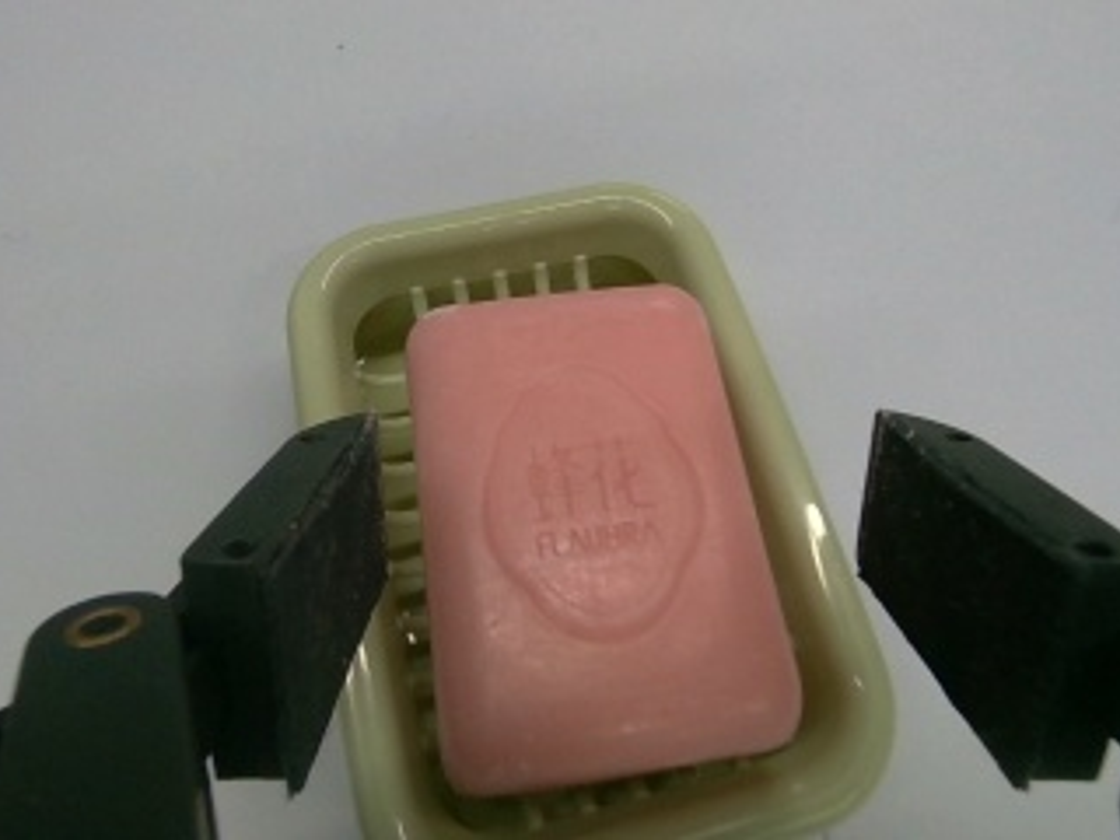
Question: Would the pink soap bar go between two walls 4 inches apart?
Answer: Yes

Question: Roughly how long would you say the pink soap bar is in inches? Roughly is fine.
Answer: 3

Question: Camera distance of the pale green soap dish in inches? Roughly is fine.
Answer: 5

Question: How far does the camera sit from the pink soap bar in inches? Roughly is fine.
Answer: 4

